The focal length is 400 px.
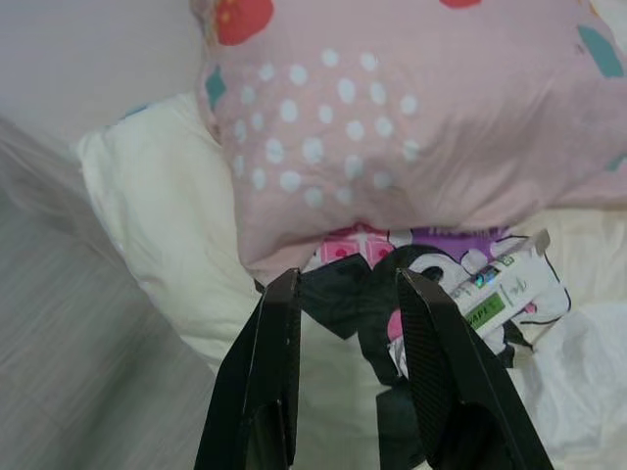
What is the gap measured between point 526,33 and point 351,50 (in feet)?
0.452

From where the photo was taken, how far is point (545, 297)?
1.059 feet

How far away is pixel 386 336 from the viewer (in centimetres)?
32.0

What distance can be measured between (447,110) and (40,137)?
42.8cm

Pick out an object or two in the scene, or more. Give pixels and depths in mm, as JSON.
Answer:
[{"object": "small packet", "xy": [500, 295], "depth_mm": 314}]

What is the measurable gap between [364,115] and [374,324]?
16.5 cm

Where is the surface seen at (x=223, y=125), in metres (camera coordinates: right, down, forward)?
(-0.069, -0.079, 0.305)

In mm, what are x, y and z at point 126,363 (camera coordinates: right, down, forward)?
(-370, 268, 785)

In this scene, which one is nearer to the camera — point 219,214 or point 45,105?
point 219,214

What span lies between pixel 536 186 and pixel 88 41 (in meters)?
0.535

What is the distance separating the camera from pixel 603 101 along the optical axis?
0.313m

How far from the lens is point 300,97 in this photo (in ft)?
0.870

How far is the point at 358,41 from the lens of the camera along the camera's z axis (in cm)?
27.2

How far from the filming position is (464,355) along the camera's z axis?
0.247 feet

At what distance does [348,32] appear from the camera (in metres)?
0.274

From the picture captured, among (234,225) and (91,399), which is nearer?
(234,225)

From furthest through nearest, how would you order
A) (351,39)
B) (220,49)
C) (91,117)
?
(91,117)
(220,49)
(351,39)

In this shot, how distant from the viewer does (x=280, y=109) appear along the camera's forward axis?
0.879 ft
